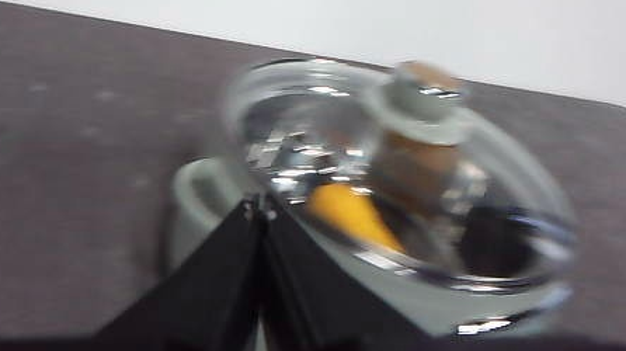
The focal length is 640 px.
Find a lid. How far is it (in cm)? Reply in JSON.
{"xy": [340, 170], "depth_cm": 50.5}
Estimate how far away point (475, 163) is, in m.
0.489
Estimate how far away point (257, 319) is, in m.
0.121
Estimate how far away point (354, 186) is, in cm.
50.1
